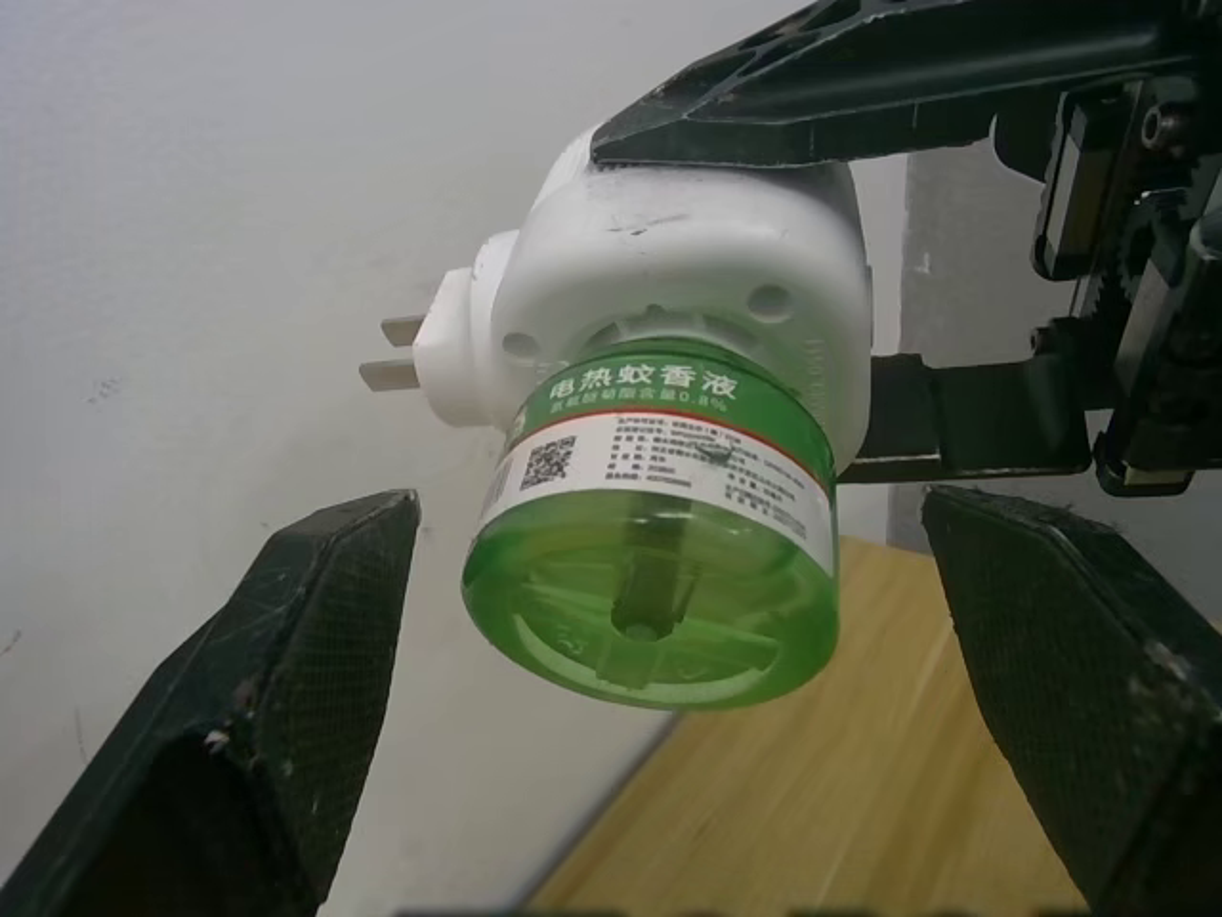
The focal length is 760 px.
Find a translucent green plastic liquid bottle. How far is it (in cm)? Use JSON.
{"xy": [652, 568], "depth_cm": 7.8}
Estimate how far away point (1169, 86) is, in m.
0.086
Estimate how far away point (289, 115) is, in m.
0.236
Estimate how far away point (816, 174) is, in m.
0.095
